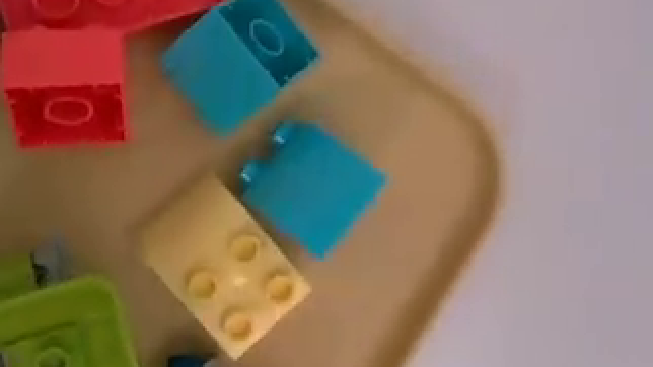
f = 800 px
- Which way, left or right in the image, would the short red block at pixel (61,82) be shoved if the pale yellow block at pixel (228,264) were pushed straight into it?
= left
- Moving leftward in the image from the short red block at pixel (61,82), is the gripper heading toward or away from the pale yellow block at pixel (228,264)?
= away from
